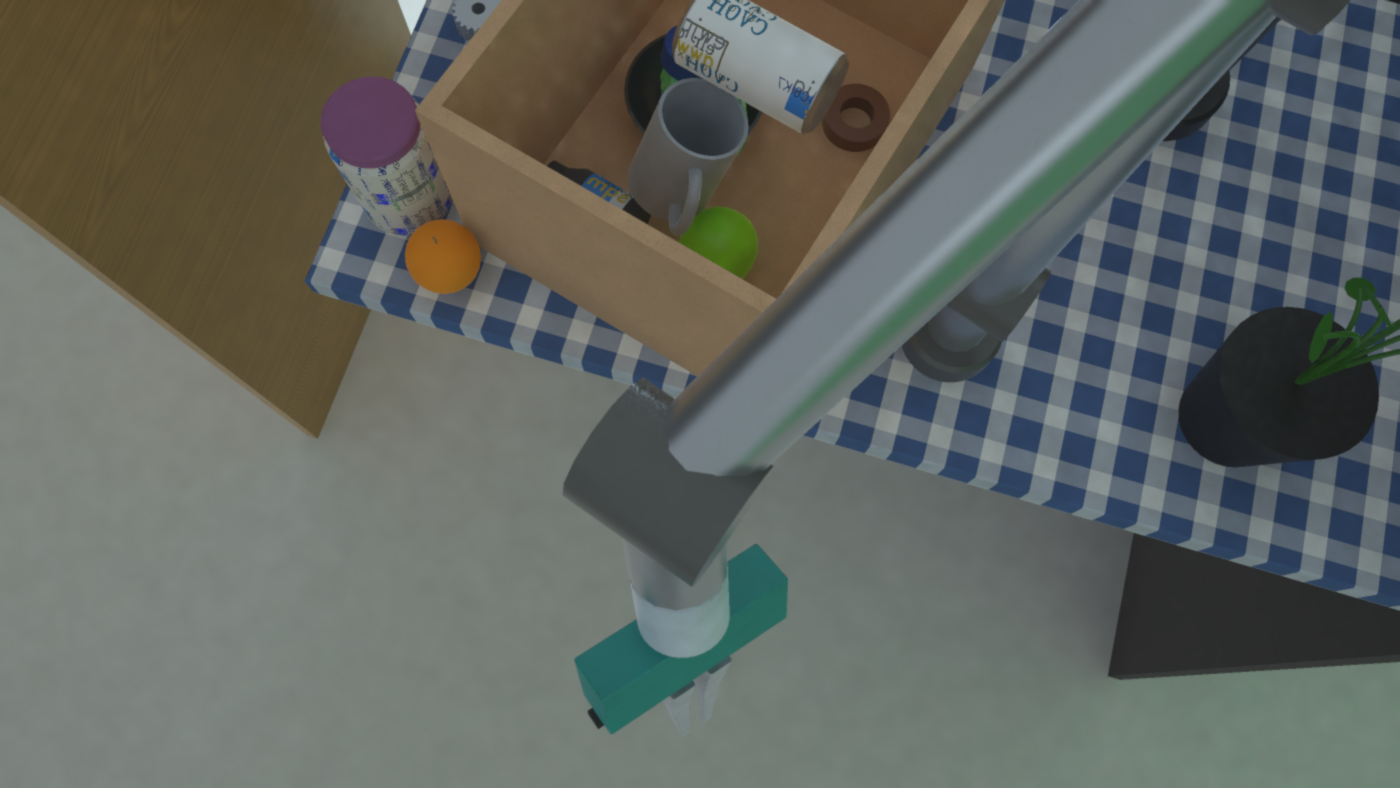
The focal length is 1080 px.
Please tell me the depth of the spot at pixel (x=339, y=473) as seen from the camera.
1.767 meters.
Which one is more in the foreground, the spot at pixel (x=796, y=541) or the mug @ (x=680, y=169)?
The mug @ (x=680, y=169).
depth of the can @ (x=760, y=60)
0.787 meters.
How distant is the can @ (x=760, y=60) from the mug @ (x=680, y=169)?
0.102 meters.
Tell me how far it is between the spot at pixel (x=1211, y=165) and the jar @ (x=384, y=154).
0.742 meters.
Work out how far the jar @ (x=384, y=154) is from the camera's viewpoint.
0.834 meters.
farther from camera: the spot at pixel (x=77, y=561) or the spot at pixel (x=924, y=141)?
The spot at pixel (x=77, y=561).
